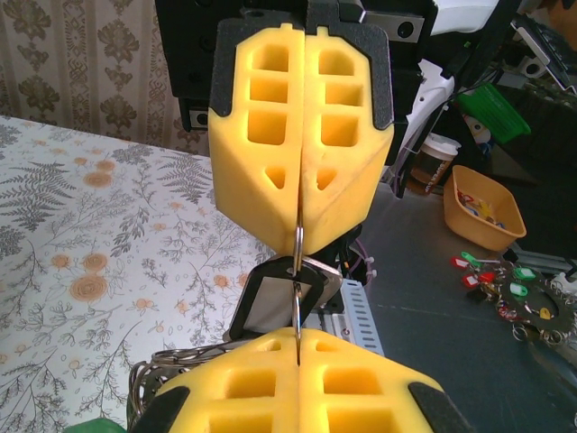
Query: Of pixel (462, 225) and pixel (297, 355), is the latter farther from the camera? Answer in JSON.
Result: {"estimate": false}
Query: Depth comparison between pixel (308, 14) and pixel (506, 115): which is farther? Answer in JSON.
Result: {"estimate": "pixel (506, 115)"}
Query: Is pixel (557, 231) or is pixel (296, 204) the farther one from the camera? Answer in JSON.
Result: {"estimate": "pixel (557, 231)"}
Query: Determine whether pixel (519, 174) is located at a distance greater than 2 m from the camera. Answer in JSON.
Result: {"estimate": false}
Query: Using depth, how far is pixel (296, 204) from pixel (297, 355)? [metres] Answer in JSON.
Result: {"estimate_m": 0.03}
